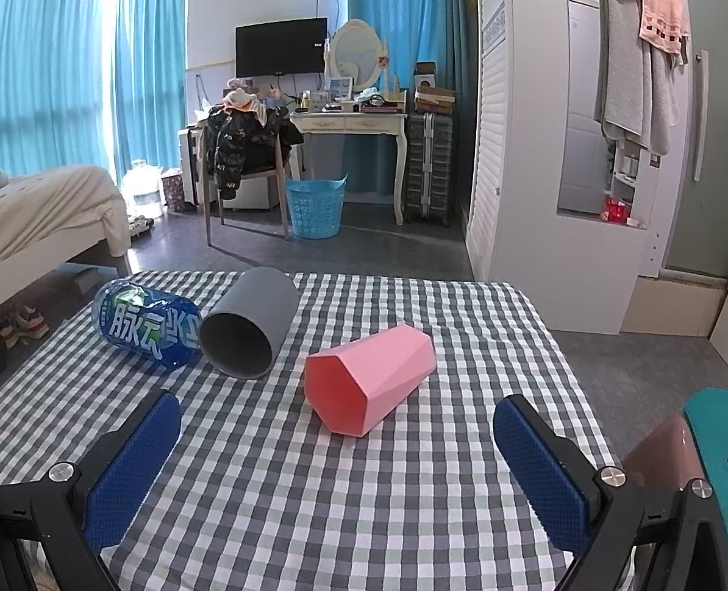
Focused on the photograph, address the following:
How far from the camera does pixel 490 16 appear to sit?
1232mm

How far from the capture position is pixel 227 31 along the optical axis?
230.2 centimetres

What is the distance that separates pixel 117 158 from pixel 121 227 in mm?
2271

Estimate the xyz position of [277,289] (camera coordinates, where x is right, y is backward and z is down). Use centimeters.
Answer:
(-8.1, -34.6, -0.6)

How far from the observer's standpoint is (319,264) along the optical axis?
71.45 inches

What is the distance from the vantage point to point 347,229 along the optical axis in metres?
2.25

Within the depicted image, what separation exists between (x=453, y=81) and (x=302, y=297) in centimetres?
241.1

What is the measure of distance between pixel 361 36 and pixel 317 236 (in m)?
1.45

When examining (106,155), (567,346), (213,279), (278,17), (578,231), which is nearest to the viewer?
(213,279)

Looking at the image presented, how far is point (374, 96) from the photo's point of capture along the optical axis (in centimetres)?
209.3

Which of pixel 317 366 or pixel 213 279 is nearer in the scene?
pixel 317 366

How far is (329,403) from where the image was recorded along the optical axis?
0.26 m

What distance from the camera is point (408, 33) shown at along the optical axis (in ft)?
7.07

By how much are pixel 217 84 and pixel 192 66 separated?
1.109ft

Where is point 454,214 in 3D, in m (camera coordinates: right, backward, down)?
(0.599, -2.387, -0.526)

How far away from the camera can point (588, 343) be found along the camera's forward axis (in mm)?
1244

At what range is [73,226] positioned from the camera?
120.9 cm

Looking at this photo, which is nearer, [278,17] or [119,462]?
[119,462]

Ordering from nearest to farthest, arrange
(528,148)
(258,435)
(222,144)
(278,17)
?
(258,435) < (528,148) < (222,144) < (278,17)

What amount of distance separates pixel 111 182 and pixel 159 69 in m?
2.09

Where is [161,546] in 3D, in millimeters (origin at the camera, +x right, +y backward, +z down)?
(-120, -166, 155)

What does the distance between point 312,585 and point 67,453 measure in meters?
0.21
